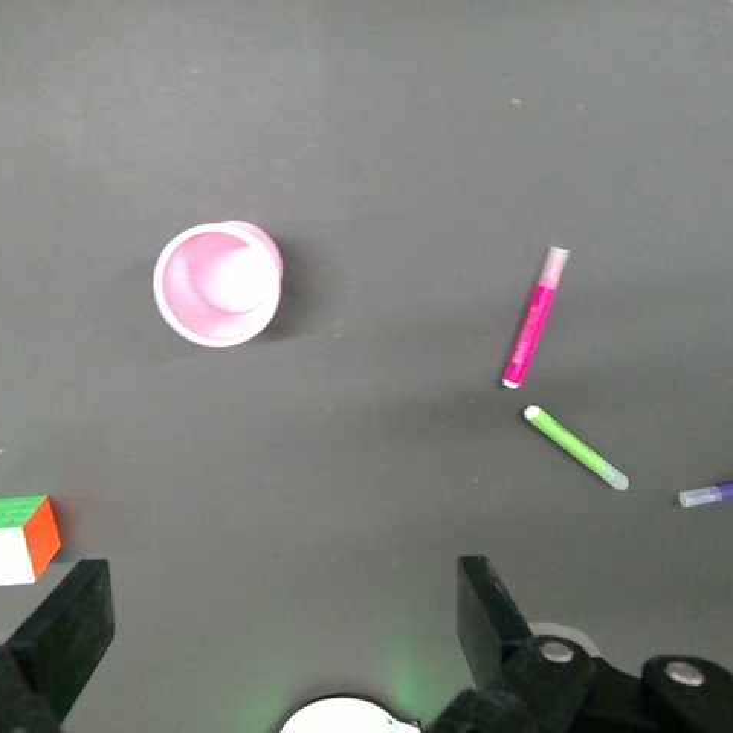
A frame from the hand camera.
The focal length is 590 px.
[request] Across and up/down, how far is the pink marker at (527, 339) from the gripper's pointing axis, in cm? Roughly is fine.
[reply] right: 20, up: 6
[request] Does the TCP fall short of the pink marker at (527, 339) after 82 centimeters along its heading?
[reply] Nope
